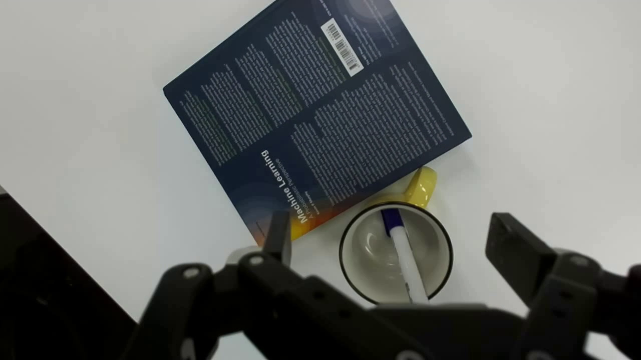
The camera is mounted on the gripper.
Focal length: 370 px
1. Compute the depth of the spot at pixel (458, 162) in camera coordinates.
Close to 38.0 cm.
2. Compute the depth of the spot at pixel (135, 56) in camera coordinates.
Close to 43.0 cm.
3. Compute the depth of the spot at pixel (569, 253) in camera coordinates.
Close to 12.0 cm.
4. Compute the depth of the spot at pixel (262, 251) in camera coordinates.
Close to 12.5 cm.
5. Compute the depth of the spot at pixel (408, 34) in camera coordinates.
Close to 33.1 cm.
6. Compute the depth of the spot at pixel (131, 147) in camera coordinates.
Close to 44.9 cm.
